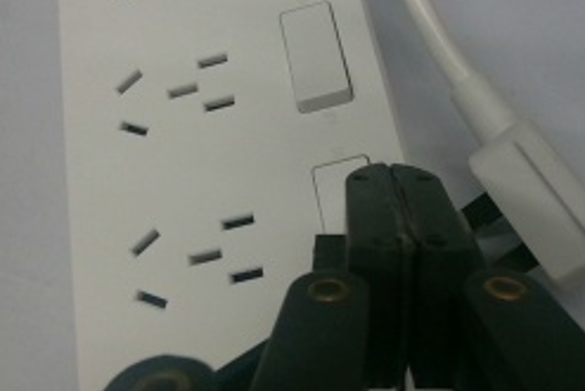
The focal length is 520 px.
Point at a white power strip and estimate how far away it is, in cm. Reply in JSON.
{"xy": [230, 112], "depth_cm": 12.9}
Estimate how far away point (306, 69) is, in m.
0.128
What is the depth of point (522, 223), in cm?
10.5
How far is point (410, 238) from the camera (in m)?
0.078
